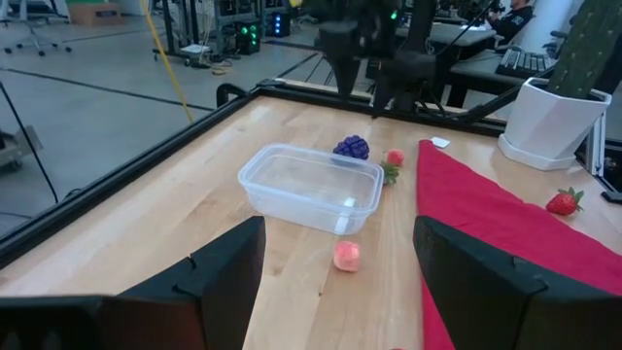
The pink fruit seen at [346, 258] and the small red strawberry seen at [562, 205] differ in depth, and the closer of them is the pink fruit.
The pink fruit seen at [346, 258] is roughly 26 mm across.
